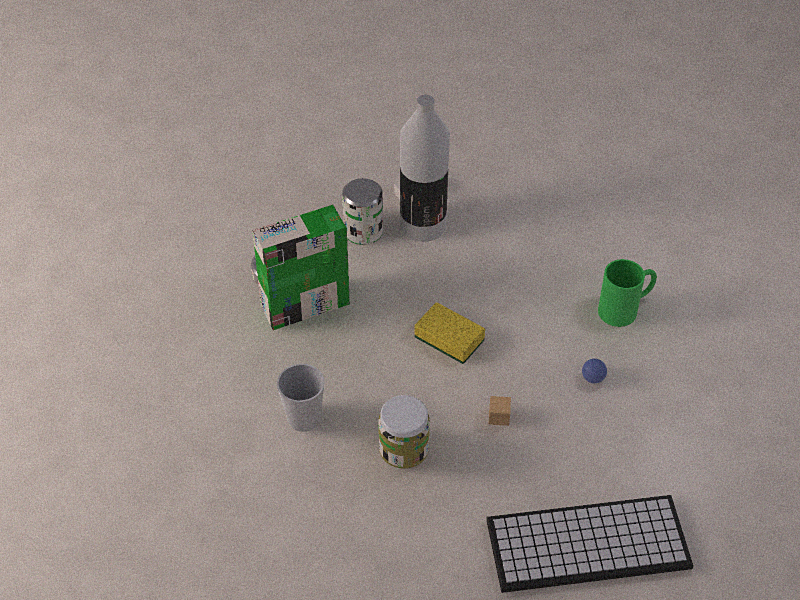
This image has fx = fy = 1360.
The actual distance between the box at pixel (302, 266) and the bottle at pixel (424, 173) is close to 29 cm.
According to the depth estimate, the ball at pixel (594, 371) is 231 cm from the camera.
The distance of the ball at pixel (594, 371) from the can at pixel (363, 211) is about 52 cm.
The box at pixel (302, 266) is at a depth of 232 cm.
